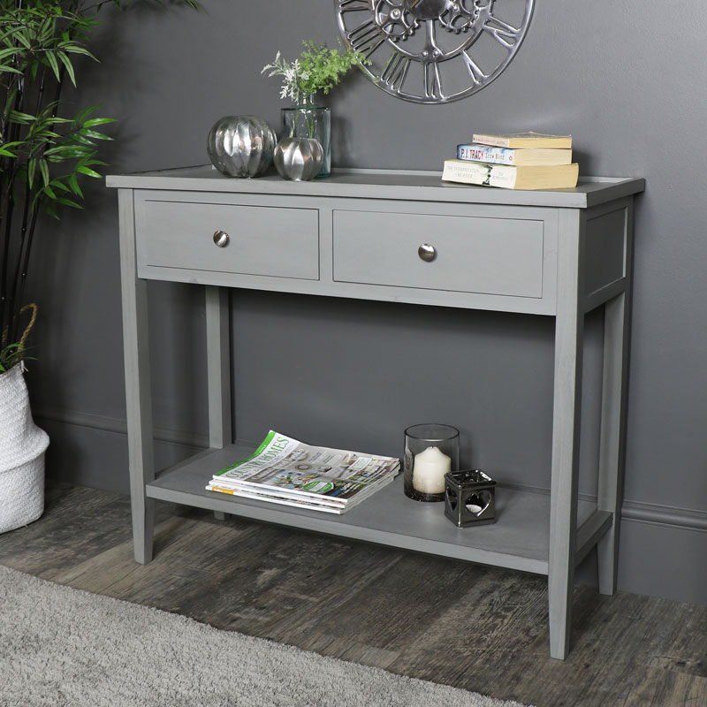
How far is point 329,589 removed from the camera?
2.16 m

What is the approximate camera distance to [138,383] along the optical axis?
2.22 metres

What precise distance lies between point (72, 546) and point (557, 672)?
127 centimetres

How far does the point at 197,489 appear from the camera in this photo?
2236 mm

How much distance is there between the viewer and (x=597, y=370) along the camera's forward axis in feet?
7.00

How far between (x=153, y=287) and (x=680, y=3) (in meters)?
1.52

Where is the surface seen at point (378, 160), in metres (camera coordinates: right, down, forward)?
(0.06, -0.46, 2.26)

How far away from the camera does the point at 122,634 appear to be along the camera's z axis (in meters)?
1.95

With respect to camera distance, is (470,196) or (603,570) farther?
(603,570)

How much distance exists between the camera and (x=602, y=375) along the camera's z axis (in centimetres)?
213

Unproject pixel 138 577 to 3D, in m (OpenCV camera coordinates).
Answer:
(-0.51, 0.53, 2.24)

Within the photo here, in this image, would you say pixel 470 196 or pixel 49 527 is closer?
pixel 470 196

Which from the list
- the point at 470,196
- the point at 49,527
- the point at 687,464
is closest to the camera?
the point at 470,196

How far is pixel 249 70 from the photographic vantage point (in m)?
2.38

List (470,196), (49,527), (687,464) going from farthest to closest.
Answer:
(49,527) → (687,464) → (470,196)

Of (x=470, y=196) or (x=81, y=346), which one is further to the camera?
(x=81, y=346)

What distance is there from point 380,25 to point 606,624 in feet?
4.67

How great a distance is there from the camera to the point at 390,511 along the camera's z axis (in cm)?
208

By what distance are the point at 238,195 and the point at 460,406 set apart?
0.74 m

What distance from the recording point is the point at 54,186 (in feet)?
8.61

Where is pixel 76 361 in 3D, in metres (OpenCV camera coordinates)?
(-0.84, 0.02, 2.86)

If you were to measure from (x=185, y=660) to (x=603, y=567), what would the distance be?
95 cm

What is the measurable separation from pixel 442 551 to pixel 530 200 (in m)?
0.73
